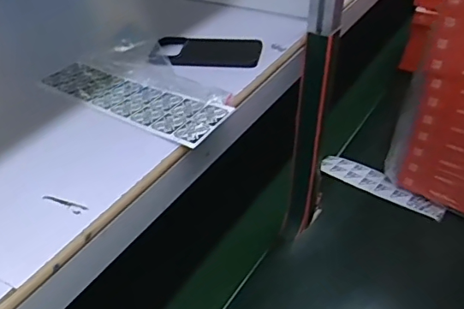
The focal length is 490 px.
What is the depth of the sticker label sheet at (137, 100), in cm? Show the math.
Endpoints: (42, 79), (216, 127)
Actual span ≈ 24.3 cm
Span in pixels = √((216 − 42)² + (127 − 79)²) = 180 px
Distance = focal length × actual span / span in pixels = 490 × 24.3 / 180 = 66.2 cm
